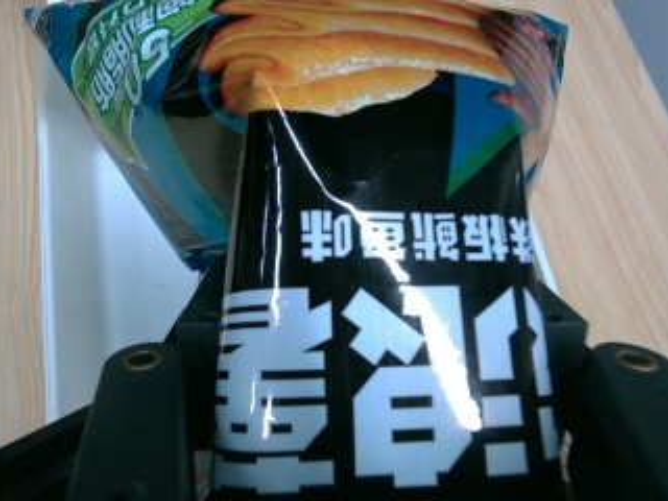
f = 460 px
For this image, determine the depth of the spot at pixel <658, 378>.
2.6 inches
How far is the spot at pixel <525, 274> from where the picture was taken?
2.7 inches
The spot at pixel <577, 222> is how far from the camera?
12.7 inches
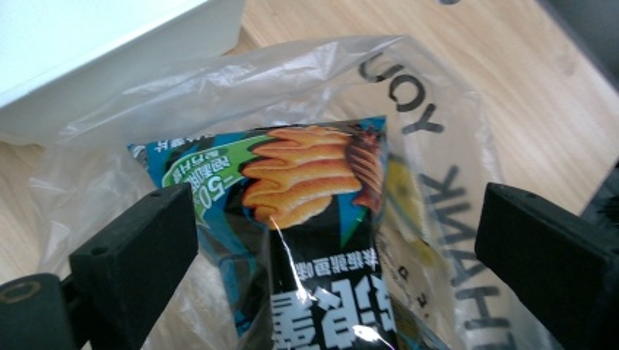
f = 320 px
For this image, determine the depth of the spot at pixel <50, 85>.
5.5 inches
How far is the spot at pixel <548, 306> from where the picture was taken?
2.8 inches
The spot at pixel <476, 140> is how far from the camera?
7.7 inches
